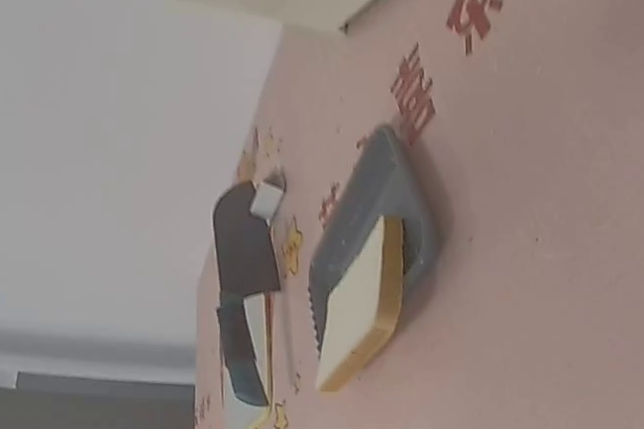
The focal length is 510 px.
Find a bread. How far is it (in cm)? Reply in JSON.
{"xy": [364, 304], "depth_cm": 29.6}
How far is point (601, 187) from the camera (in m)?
0.162
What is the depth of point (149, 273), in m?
1.198
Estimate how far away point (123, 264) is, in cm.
115.8
